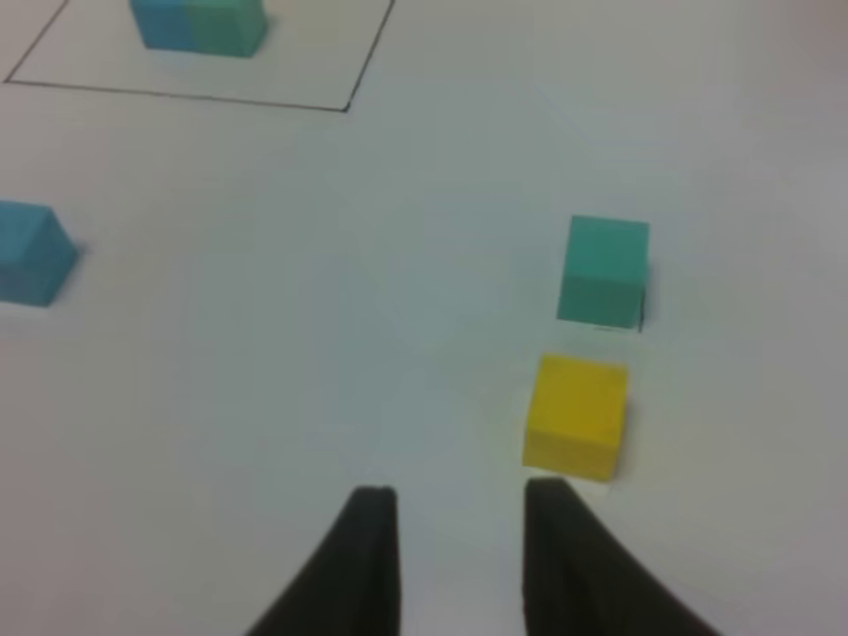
1. After the wrist spins the camera 360 degrees about its viewing axis, where does the teal-green cube located at (604, 277) appear, right or left?
right
2. Which way must the camera pan, right or left, for the yellow cube located at (575, 418) to leave the frame without ever passing the middle?
left
3. If I rotate the picture 270 degrees clockwise, is the gripper above or below the teal-green cube located at (604, 277)?
below
